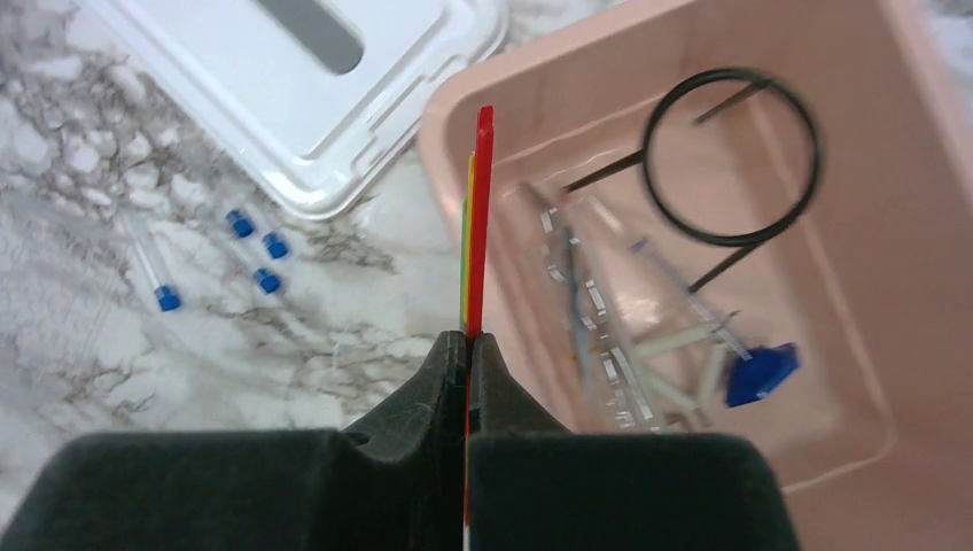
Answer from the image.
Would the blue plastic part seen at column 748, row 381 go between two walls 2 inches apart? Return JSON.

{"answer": true}

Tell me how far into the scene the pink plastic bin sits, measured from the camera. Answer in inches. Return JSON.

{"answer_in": 11.9}

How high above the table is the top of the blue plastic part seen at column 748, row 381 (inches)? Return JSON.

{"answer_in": 2.0}

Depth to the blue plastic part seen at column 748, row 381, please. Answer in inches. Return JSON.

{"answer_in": 12.1}

